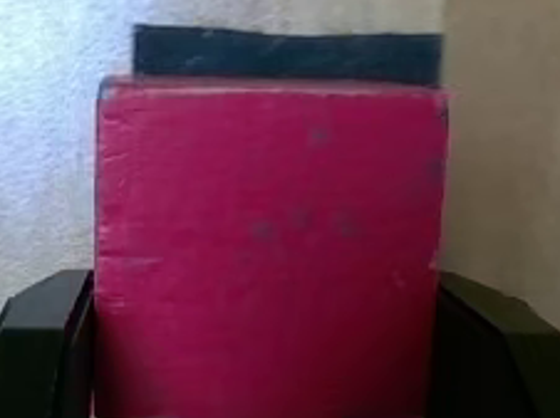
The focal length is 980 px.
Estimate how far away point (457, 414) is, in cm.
11.4
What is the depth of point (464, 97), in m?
0.15
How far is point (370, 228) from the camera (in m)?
0.12
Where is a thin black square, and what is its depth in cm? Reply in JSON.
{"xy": [288, 50], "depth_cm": 15.2}
